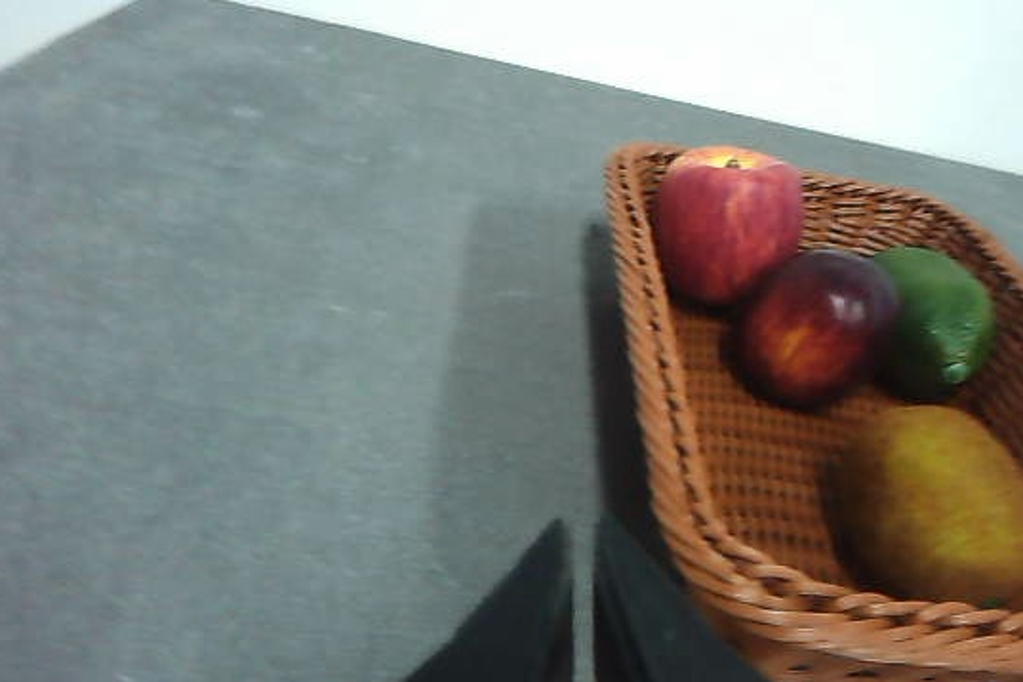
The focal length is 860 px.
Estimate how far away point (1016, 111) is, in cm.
73.9
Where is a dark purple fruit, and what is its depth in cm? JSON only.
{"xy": [812, 324], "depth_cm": 32.9}
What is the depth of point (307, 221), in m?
0.414
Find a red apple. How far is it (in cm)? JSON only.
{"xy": [728, 221], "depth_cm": 36.8}
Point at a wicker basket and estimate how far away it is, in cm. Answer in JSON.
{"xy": [761, 507], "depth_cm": 30.1}
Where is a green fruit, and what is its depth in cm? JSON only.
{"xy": [938, 317], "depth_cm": 35.6}
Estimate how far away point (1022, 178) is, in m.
0.759
